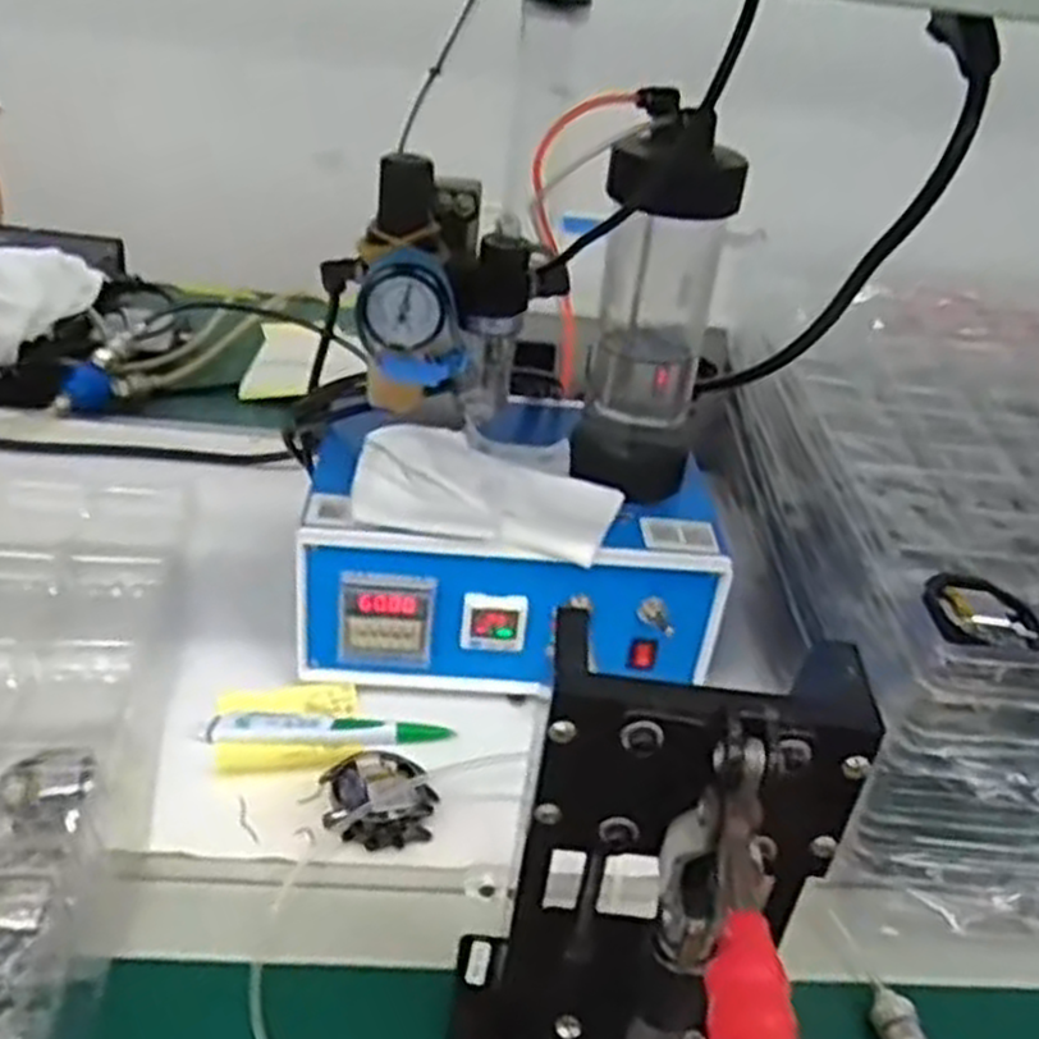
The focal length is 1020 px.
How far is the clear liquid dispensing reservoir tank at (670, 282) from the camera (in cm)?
54.8
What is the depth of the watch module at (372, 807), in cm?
50.7
